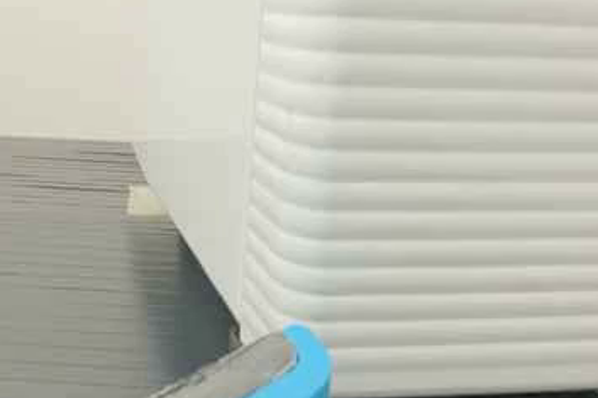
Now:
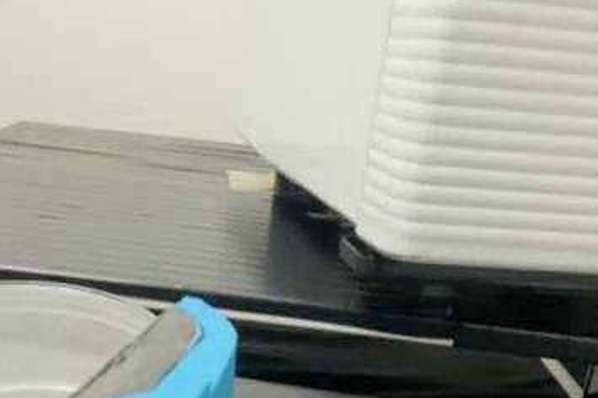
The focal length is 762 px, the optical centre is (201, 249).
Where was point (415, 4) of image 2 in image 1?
[288, 29]
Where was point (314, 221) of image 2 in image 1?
hidden
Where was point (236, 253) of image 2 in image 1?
[111, 330]
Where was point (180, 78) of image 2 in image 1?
[81, 73]
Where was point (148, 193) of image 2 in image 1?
[22, 234]
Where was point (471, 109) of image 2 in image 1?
[380, 185]
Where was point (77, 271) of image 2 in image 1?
out of view
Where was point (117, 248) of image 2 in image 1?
out of view
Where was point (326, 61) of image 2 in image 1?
[200, 85]
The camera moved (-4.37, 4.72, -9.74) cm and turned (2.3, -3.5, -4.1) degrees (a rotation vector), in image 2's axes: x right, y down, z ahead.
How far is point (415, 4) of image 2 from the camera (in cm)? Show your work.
Match in image 1: (288, 29)
Lens distortion: small
With the camera's turn undone = (288, 29) rotated by (-2.3, 3.5, 4.1) degrees = (349, 68)
Disparity in x = 349 - 415 = -66 px
Pixels from centre = 349 - 201 = 148 px
Depth = (focal length · move right - pixels from centre · move ahead) / disparity = (762 · (-4.37) - 148 · (-9.74)) / (-66) = (-3329.94 - (-1441.52)) / (-66) = -1888.42 / (-66) = 28.6 cm
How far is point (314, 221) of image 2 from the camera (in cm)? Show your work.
Match in image 1: hidden, so can't triangulate
Estimated depth ≈ 55.9 cm
